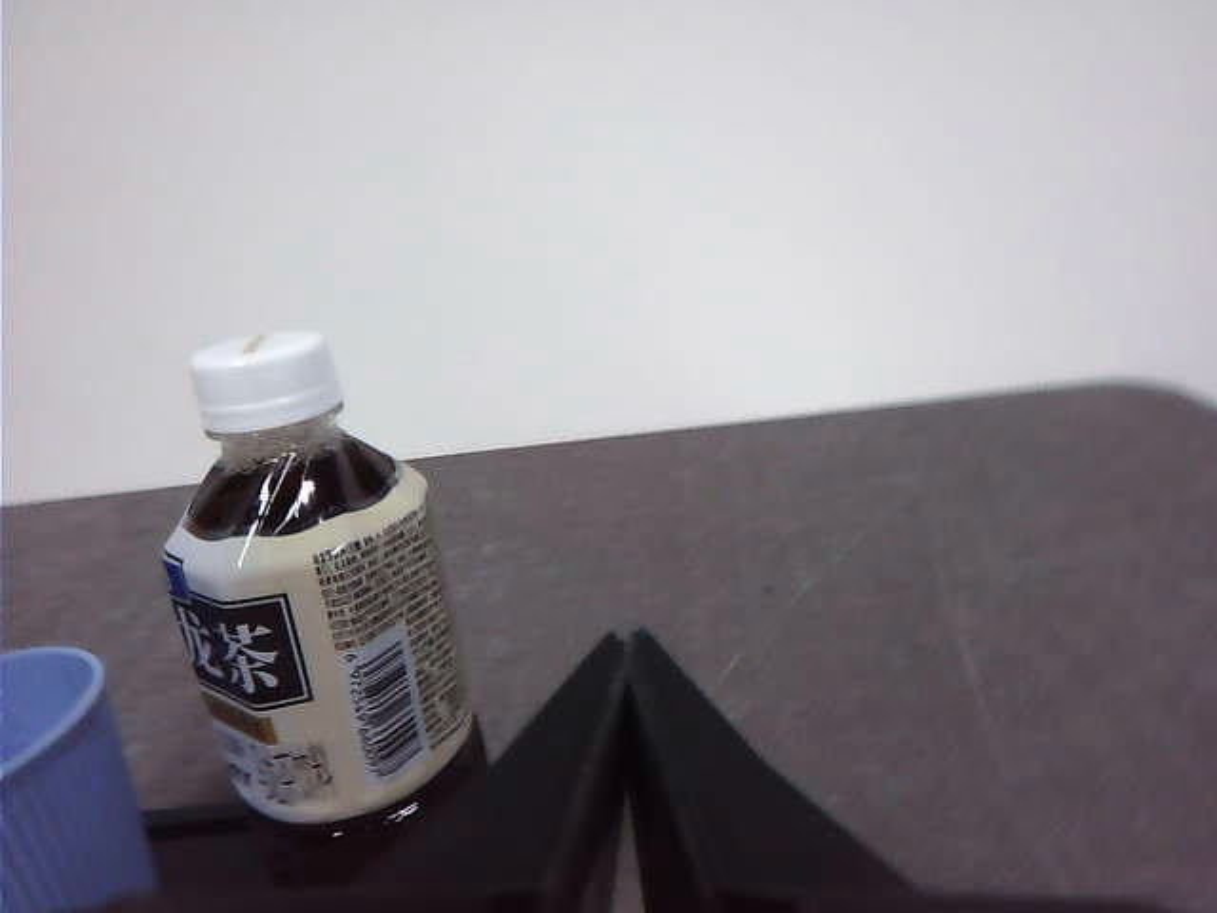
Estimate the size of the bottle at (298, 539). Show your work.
True size ≈ 13.8 cm
Edge pixels: (256, 338), (359, 827)
Size in pixels = √((359 − 256)² + (827 − 338)²) = 500 px
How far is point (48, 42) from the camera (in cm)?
62.0
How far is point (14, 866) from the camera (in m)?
0.226
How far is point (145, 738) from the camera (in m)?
0.408
